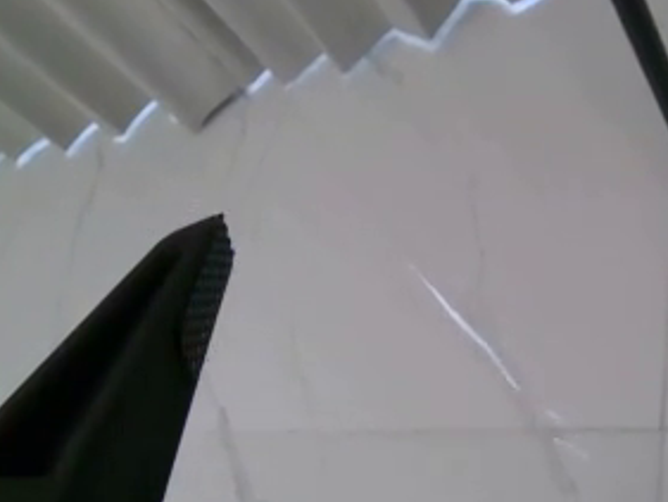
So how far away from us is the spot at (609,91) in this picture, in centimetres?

About 106.7 cm.

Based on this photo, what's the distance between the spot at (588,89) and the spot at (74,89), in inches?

About 46.1 in.

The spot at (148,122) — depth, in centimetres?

About 181.8 cm.

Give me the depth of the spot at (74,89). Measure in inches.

About 71.0 in.

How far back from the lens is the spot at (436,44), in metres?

About 1.370 m.

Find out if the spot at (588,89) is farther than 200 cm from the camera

No.

